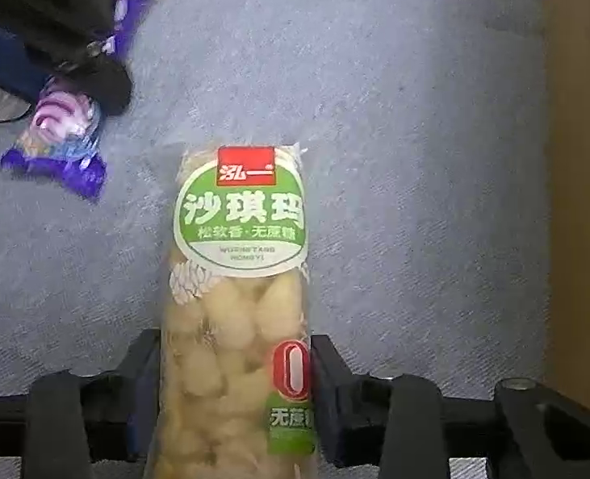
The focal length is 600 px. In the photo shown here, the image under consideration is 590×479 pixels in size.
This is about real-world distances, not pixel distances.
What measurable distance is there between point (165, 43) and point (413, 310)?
0.155 m

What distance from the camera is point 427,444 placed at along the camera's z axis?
77 mm

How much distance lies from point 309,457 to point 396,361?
2.29 inches

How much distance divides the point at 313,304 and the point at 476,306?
1.99 inches

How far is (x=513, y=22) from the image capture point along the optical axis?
0.797 feet

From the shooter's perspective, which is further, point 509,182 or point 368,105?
point 368,105

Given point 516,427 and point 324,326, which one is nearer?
point 516,427

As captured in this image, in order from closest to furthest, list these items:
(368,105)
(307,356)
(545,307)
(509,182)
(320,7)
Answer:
(307,356), (545,307), (509,182), (368,105), (320,7)

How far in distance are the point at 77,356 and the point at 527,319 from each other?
14.0 centimetres

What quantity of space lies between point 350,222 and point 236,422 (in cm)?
9.3

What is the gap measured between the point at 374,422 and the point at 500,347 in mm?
89

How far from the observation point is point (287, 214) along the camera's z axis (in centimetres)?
15.0

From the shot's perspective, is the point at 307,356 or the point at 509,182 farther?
the point at 509,182

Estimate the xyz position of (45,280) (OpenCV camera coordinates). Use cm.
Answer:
(-8.5, 1.5, 19.5)

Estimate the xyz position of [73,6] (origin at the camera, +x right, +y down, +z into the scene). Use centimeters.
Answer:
(-5.3, -5.7, 13.2)

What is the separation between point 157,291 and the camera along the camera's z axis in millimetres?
191

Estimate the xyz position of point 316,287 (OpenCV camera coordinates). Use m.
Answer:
(0.007, 0.015, 0.189)

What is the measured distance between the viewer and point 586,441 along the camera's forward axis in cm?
7.7

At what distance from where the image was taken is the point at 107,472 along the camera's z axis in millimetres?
147

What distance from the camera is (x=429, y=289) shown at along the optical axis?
0.184 meters

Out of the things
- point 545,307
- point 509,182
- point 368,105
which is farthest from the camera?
point 368,105

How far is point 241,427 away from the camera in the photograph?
0.124 meters

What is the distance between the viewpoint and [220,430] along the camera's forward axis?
0.124 meters
